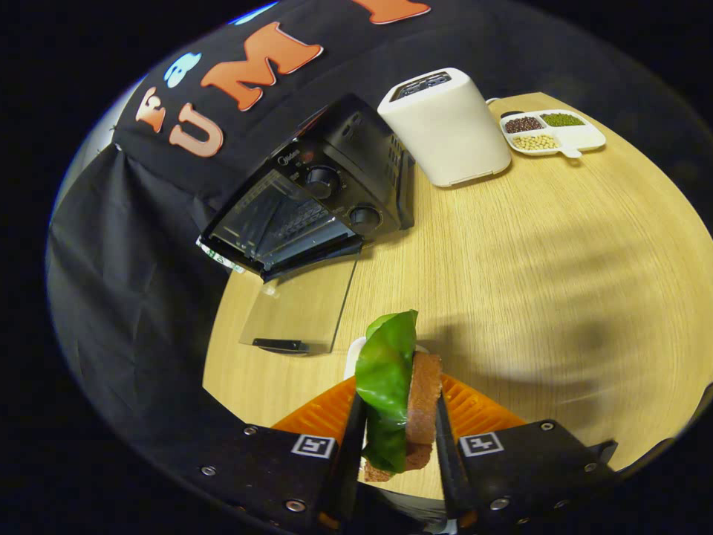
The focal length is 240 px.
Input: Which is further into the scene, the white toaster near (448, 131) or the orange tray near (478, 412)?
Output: white toaster
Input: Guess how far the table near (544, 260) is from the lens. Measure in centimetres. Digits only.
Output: 18.6
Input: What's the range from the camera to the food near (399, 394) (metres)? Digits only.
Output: 0.098
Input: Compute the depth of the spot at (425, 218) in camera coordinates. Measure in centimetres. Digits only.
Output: 30.4
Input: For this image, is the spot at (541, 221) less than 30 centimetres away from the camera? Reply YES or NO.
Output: YES.
